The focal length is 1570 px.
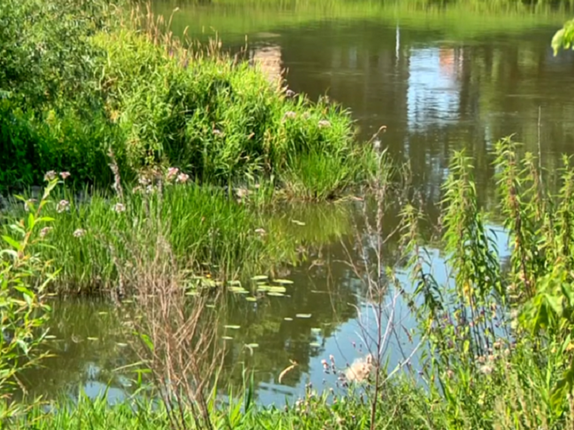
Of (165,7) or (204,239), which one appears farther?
(165,7)

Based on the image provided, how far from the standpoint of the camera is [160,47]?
823 inches

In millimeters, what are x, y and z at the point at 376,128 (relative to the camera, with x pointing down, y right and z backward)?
(-1233, 1277, -22408)

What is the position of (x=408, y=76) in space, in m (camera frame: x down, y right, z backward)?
(-2.75, 2.41, -31.08)

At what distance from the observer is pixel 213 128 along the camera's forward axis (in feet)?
54.3

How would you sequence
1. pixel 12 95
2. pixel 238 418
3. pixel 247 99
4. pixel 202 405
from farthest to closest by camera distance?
pixel 247 99 > pixel 12 95 > pixel 238 418 > pixel 202 405

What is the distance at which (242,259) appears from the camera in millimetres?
12355

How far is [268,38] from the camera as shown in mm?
39351

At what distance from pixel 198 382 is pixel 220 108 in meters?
11.9

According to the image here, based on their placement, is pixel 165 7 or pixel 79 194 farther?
pixel 165 7

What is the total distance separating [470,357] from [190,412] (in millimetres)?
1562

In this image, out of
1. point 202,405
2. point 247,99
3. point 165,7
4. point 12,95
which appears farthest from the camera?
point 165,7

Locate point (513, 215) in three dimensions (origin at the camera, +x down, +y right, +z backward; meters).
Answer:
(0.00, 1.03, -7.16)

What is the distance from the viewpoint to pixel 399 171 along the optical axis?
17.7 m

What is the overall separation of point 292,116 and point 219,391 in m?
8.38

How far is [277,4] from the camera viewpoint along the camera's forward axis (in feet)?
181

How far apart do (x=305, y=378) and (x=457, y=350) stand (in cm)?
236

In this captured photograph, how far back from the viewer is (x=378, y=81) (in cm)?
2988

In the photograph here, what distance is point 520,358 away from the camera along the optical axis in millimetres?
6675

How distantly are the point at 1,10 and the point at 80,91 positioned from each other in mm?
1656

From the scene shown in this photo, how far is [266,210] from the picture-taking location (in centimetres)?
1527

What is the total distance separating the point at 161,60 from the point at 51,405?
11.9m

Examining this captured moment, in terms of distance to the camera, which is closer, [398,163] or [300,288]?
[300,288]
